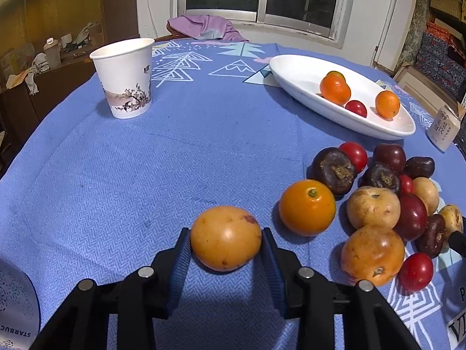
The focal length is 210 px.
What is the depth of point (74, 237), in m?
0.115
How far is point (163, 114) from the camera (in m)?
0.217
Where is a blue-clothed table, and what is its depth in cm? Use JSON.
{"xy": [128, 180], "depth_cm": 15.3}
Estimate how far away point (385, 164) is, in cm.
15.2
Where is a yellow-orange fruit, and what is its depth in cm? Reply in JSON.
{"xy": [225, 237], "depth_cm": 10.2}
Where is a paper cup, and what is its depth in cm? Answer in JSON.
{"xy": [125, 78], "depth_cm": 17.3}
